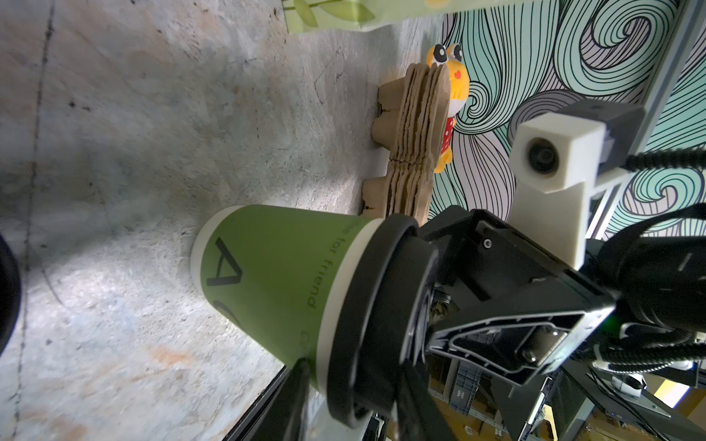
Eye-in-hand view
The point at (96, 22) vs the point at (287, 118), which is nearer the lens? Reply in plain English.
The point at (96, 22), it seems.

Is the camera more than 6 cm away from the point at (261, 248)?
yes

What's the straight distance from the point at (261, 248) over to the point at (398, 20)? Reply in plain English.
Straight line: 13.6 cm.

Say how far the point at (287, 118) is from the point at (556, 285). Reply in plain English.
Roughly 19.7 cm in a straight line.

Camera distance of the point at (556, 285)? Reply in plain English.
That's 13.6 cm.

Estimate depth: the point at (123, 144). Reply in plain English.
I'd estimate 10.3 cm.

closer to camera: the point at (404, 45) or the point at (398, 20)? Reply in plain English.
The point at (398, 20), it seems.

